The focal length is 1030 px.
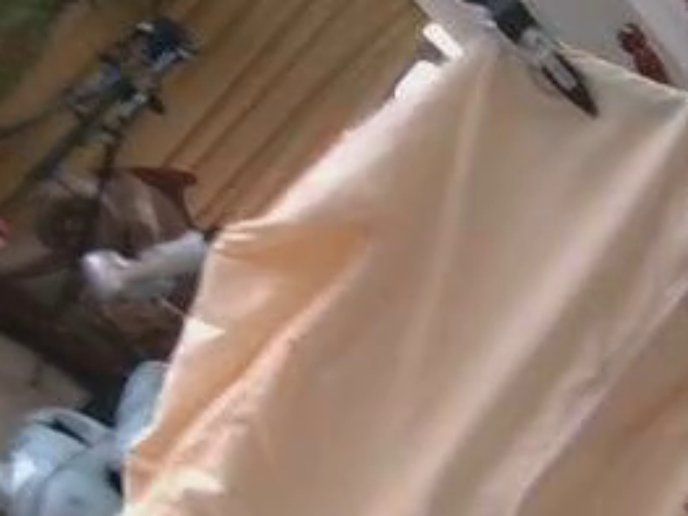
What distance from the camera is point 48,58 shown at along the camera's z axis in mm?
4674

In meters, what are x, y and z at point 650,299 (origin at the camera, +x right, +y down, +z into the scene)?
(0.244, 0.033, 0.798)

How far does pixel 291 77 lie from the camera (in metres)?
4.985

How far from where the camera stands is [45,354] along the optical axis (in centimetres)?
393.1

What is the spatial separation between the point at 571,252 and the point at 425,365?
5.80 inches

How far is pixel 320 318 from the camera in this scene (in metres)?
0.771

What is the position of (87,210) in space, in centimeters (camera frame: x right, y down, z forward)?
(-96.1, -16.8, 402.1)

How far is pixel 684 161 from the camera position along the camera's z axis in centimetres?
82.5

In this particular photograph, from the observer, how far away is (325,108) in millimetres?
5062

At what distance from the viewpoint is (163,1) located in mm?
4766

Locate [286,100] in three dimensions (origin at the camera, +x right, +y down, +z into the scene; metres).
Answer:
(-0.261, -0.732, 4.994)

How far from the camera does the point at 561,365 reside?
0.789m

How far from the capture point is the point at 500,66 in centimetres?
83.5

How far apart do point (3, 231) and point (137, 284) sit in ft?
5.131

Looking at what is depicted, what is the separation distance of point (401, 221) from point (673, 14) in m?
3.283
